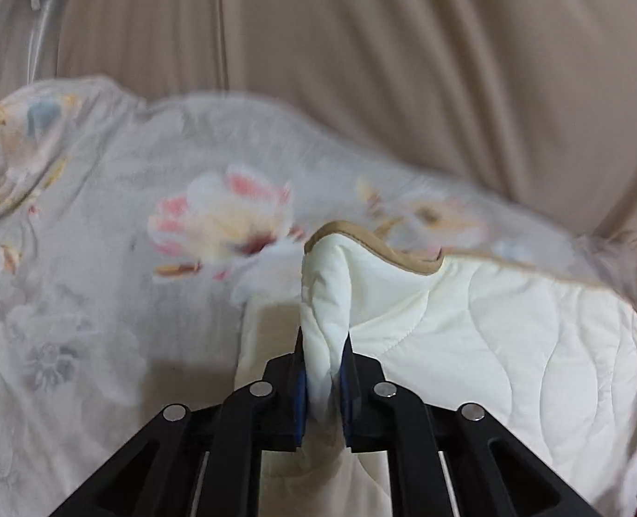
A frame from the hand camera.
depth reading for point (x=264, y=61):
392 millimeters.
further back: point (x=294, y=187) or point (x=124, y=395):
Point (x=294, y=187).
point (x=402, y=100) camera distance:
411 millimeters.
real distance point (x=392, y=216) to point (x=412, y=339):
274 millimeters.
